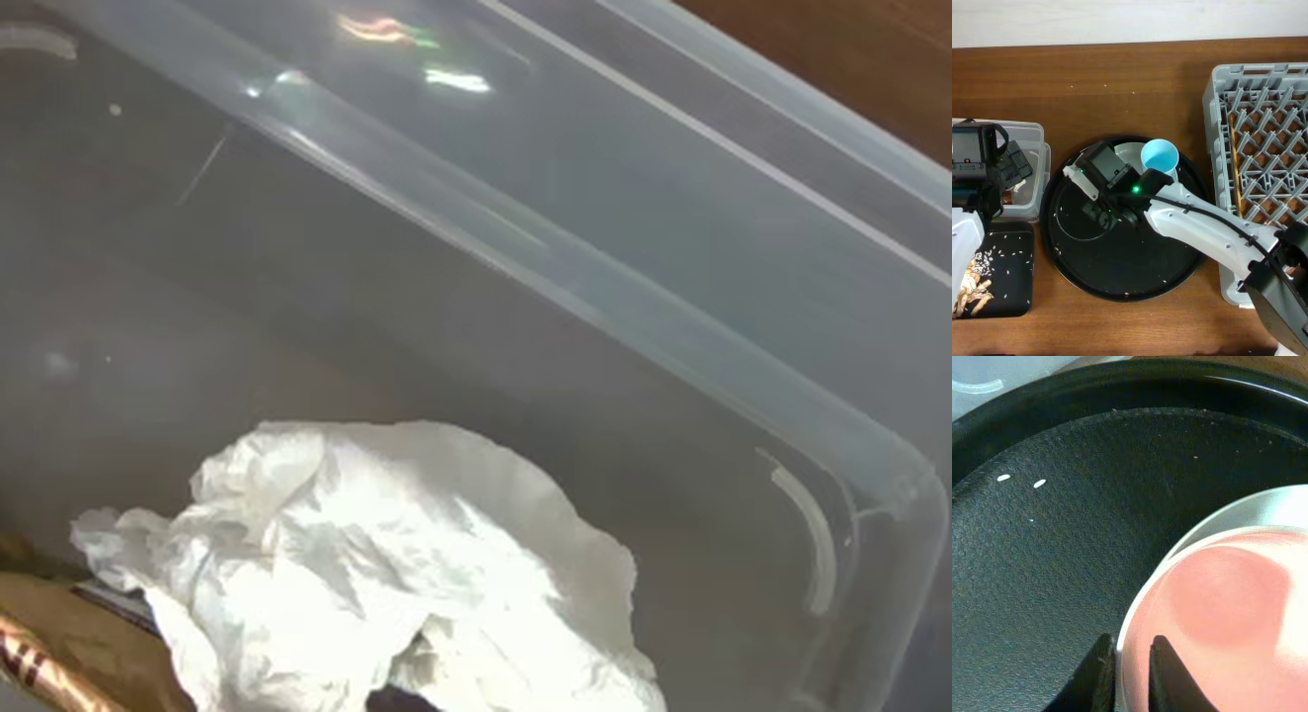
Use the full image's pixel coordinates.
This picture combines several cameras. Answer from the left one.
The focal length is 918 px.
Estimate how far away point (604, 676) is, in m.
0.177
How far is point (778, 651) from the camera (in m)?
0.233
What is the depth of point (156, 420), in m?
0.228
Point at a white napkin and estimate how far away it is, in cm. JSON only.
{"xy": [390, 614], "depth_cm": 17.2}
